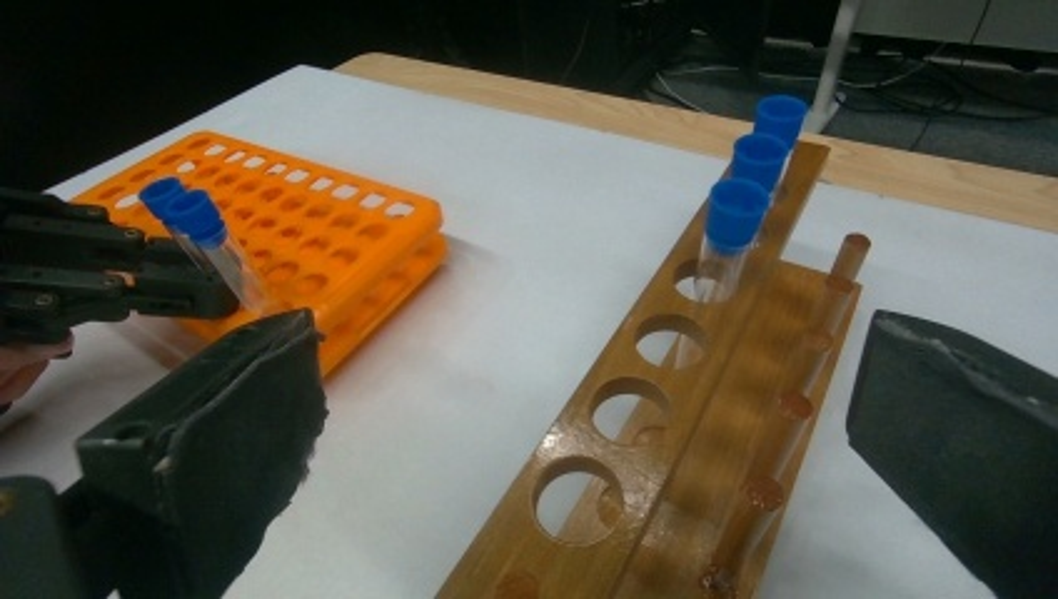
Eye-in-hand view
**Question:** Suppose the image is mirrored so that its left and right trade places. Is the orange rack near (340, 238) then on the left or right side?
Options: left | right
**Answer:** right

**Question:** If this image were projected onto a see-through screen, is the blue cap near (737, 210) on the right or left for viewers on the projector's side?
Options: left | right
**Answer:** right

